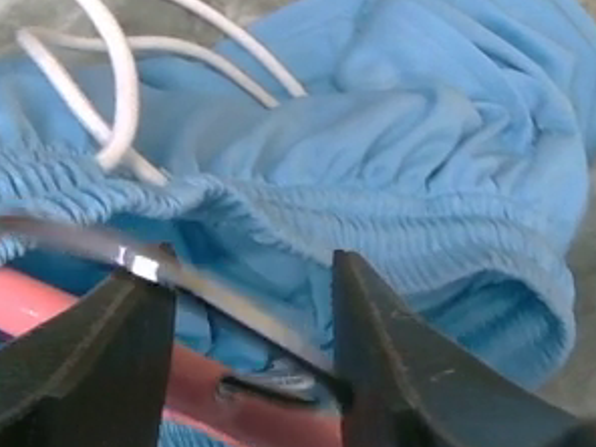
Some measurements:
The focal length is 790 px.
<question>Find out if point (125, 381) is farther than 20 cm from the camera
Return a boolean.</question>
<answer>false</answer>
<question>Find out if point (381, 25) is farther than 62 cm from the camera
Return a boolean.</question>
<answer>false</answer>
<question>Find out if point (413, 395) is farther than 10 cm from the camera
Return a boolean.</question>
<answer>false</answer>
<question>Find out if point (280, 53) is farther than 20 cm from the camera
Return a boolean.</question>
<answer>true</answer>
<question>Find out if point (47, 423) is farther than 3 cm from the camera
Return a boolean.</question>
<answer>true</answer>
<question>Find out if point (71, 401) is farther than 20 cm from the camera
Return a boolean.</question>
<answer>false</answer>
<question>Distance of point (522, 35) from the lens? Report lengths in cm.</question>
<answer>33.6</answer>
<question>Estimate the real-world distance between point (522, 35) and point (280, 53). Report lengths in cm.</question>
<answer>10.8</answer>
